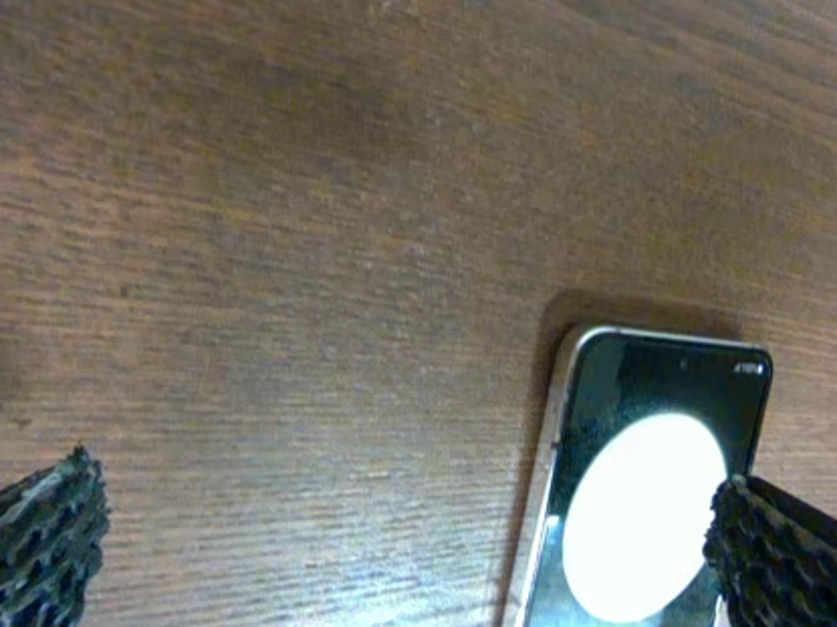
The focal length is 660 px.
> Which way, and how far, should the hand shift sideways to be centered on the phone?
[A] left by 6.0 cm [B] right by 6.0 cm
B
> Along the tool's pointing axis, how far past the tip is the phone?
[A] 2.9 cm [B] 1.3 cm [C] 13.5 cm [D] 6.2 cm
D
